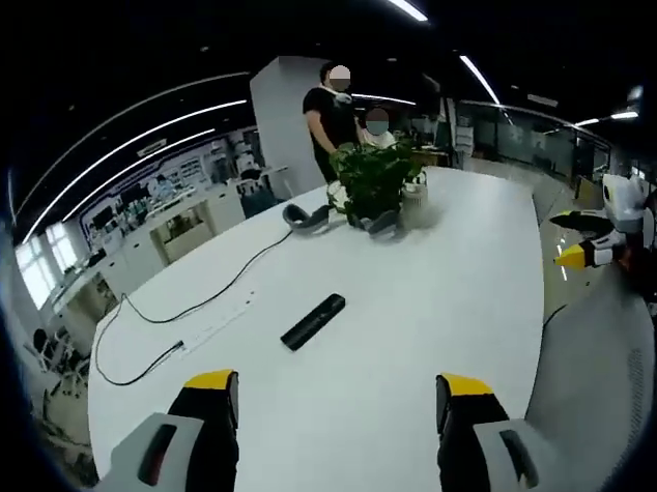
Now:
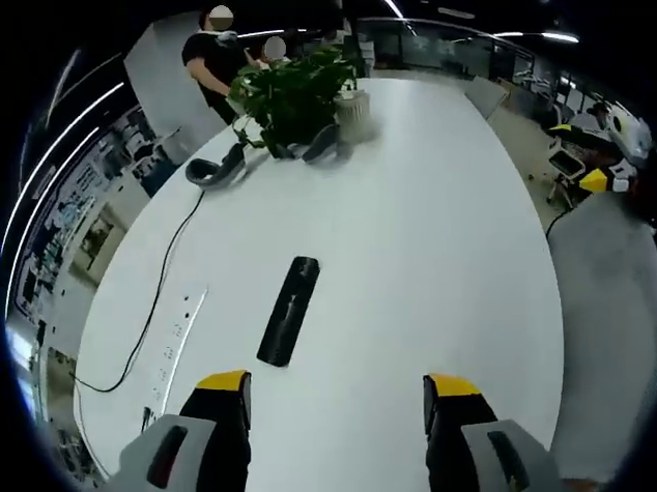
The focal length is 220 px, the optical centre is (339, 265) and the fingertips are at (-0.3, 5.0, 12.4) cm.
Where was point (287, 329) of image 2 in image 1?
[309, 332]
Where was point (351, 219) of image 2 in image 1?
[382, 281]
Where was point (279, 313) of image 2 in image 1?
[307, 320]
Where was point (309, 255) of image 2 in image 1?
[342, 295]
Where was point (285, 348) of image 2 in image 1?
[301, 340]
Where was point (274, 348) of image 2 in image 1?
[294, 338]
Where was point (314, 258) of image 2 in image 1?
[344, 298]
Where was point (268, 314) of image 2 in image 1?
[300, 318]
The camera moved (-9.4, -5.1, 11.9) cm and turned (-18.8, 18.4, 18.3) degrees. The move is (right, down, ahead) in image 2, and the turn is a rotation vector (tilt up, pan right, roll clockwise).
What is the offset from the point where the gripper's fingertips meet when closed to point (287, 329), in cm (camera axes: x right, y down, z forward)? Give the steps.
Match in image 1: (309, 332)
Lens distortion: small
With the camera's turn undone = (309, 332) rotated by (18.8, -18.4, -18.3) degrees = (248, 279)
Shift in y = 279 - 329 = -50 px
Pixels from centre = 279 - 265 = 14 px
Depth = (focal length × move down - pixels from centre × move ahead) / shift = (220 × (-5.1) - 14 × 11.9) / (-50) = (-1122 - 166.6) / (-50) = -1288.6 / (-50) = 25.8 cm
Right of the camera ≈ -6.4 cm
Down from the camera ≈ 8.0 cm
From the fingertips = (right, down, depth) - fingertips = (-6.4, 8.0, 25.8) - (-0.3, 5.0, 12.4) = (-6.1, 3.0, 13.4) cm
If I closed now, would that point be between the fingertips? no
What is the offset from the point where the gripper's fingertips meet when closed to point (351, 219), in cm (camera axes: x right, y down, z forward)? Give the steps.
Match in image 1: (382, 281)
Lens distortion: small
With the camera's turn undone = (382, 281) rotated by (18.8, -18.4, -18.3) degrees = (302, 205)
Shift in x = 302 - 351 = -49 px
Pixels from centre = 302 - 339 = -37 px
Depth = (focal length × move right - pixels from centre × move ahead) / shift = (220 × (-9.4) - (-37) × 11.9) / (-49) = (-2068 - (-440.3)) / (-49) = -1627.7 / (-49) = 33.2 cm
Right of the camera ≈ 1.9 cm
Down from the camera ≈ -7.1 cm
From the fingertips = (right, down, depth) - fingertips = (1.9, -7.1, 33.2) - (-0.3, 5.0, 12.4) = (2.2, -12.1, 20.8) cm
If I closed now, would that point be between the fingertips? no
